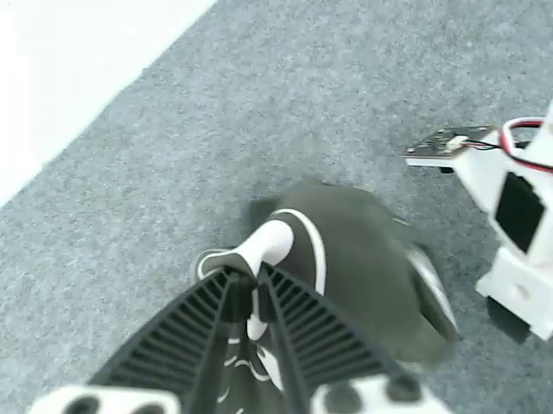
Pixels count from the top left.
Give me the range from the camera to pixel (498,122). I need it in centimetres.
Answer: The depth is 36.0 cm.
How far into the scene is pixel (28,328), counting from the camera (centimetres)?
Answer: It's roughly 33.1 cm from the lens.
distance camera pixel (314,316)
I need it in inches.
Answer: Around 4.0 in.
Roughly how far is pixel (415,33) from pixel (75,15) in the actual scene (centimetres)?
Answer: ~34.9 cm
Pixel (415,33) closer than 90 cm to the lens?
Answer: Yes
